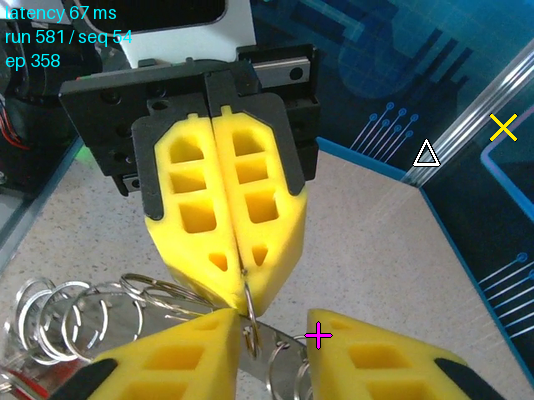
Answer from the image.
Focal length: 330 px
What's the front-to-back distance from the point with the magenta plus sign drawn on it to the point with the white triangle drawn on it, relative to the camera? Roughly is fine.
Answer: Around 77 cm
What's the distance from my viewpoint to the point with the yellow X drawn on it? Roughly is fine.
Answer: Around 71 cm
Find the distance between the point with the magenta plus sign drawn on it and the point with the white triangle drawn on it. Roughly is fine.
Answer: Around 88 cm
